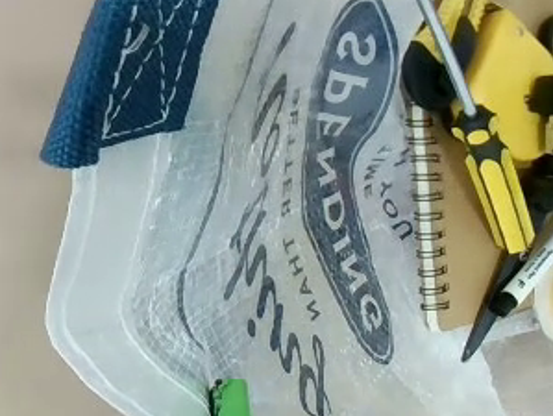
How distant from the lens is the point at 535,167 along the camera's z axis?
0.918ft

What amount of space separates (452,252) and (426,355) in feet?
0.149

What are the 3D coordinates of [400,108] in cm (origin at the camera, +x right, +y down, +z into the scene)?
(5.0, -4.0, 26.3)

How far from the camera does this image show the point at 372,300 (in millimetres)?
252

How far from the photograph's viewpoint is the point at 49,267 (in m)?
0.337

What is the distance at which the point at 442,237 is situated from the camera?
27.8 cm

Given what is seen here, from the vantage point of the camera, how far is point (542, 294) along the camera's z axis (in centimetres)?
29.9

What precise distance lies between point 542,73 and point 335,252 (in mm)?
126

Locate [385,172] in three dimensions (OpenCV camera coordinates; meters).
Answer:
(0.043, -0.014, 0.262)

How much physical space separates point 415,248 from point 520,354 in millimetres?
93

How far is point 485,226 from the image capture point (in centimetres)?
29.1

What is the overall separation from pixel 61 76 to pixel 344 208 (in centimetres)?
17.2

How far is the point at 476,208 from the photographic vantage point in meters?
0.288

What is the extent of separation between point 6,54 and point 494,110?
23.8cm

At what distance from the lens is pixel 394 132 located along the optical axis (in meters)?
0.262

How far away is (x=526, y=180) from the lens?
280mm

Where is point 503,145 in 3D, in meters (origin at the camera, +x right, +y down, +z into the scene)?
(0.094, -0.027, 0.265)

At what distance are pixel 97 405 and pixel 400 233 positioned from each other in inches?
7.67
